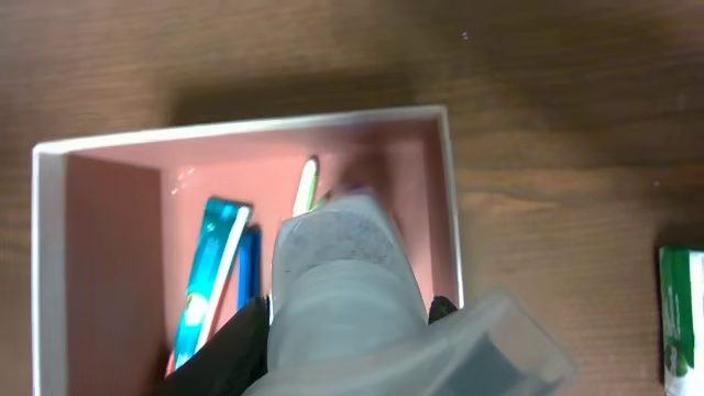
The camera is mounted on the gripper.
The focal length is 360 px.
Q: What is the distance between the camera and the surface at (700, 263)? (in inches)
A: 7.4
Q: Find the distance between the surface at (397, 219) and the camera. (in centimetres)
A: 23.0
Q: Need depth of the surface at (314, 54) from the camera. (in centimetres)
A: 24.5
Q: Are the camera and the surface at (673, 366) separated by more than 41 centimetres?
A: No.
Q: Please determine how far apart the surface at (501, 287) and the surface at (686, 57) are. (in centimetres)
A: 18.1
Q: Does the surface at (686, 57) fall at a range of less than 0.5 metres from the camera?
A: Yes.
